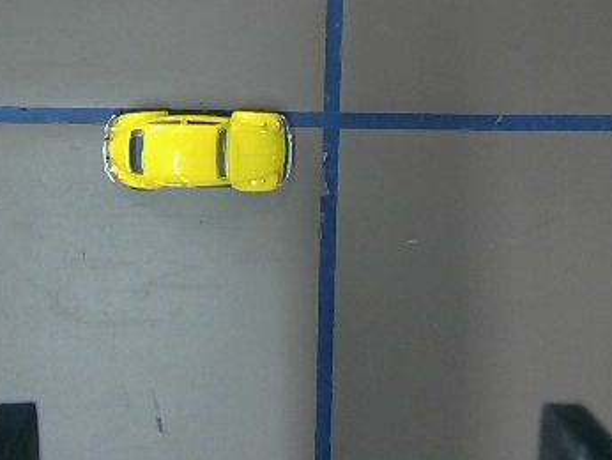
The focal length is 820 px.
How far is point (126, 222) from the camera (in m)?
0.512
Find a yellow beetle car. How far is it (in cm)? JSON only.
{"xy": [239, 151], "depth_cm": 47.2}
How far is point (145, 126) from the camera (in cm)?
47.6
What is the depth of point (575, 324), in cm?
50.5
